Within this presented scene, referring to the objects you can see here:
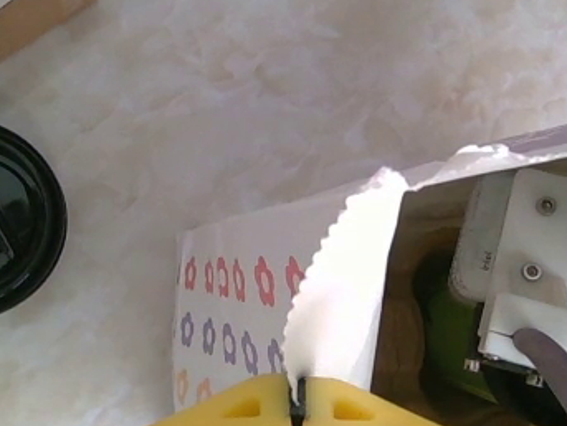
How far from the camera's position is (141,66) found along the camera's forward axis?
35.0 centimetres

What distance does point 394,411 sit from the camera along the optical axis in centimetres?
8.2

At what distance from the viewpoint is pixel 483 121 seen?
39.4 centimetres

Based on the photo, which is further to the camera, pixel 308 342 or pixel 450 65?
pixel 450 65

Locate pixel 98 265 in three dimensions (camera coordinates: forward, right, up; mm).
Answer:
(334, -94, -26)

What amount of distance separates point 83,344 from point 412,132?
216 mm

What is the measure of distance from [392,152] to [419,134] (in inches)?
0.82

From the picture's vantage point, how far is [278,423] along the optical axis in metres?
0.078

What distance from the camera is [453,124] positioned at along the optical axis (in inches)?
15.34

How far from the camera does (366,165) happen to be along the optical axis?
1.228 feet

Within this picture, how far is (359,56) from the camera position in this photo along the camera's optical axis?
0.381 metres

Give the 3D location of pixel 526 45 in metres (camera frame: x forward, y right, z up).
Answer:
(0.409, 0.156, 0.108)

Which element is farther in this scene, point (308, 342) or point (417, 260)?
point (417, 260)

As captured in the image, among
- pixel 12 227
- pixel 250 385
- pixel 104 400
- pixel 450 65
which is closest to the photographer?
pixel 250 385

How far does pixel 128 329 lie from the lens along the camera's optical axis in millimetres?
334

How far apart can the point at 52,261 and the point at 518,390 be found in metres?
0.206

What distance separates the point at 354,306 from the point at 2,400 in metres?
0.275
